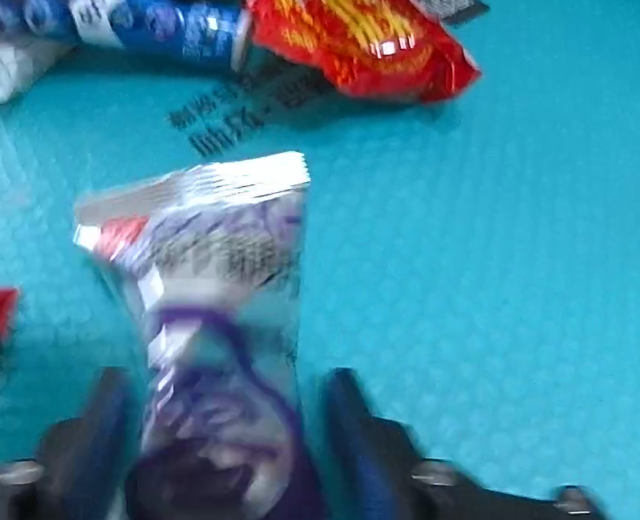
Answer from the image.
proximity winner the surface at (604, 236) vs the surface at (611, 1): the surface at (604, 236)
depth of the surface at (549, 183): 0.17 meters
the surface at (377, 258) camera range: 0.15 meters
the surface at (313, 106) observed depth: 0.19 meters
measured depth of the surface at (378, 405): 0.13 meters
range to the surface at (42, 63): 0.21 meters
